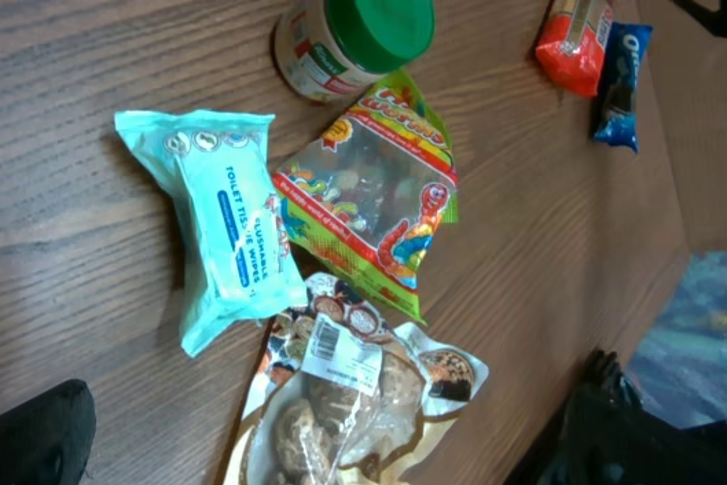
Select whichever is farther from the gripper's fingertips, the barcode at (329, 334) or the packet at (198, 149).
A: the barcode
B: the packet
Answer: A: the barcode
The white printed label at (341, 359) is the target. Which way does the packet have to move in the image to reach it, right or left?
A: right
B: left
Answer: A: right
with the white printed label as reference, is the packet up or down in the image
A: down
B: up
Answer: B: up
Assess: does a 30 cm forward motion of the gripper take the fingertips past the white printed label?
A: No
B: Yes
Answer: B: Yes
